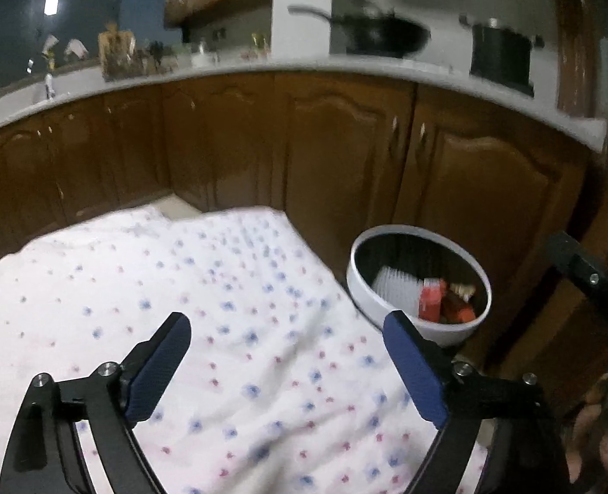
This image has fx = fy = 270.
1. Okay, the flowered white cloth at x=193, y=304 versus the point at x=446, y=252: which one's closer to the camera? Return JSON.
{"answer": "flowered white cloth at x=193, y=304"}
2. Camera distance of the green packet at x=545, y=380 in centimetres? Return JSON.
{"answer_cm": null}
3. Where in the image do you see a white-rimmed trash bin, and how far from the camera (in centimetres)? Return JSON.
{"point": [418, 234], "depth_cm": 39.5}
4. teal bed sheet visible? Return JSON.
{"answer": false}
